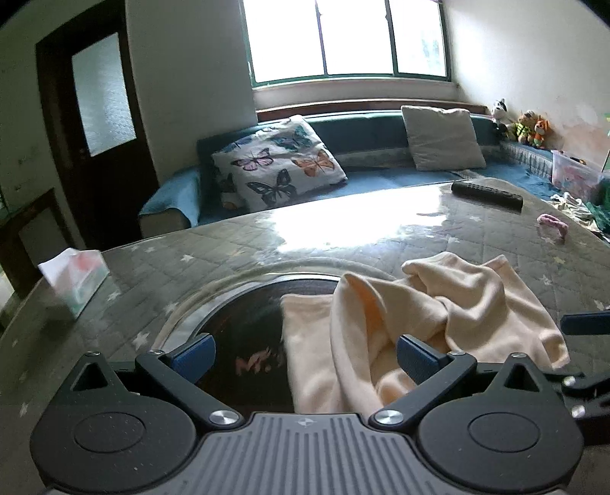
distance from point x=262, y=61 to point x=121, y=172?
1) 0.89m 2) 1.52m
2
How far does the camera sit from point x=451, y=115?
1) 1.58m 2) 3.36m
1
What distance is there between point x=216, y=99 and point x=451, y=115?
1) 2.34m 2) 1.59m
2
depth from camera for point x=121, y=172
1) 3.42m 2) 1.76m 3) 0.47m 4) 0.90m
2
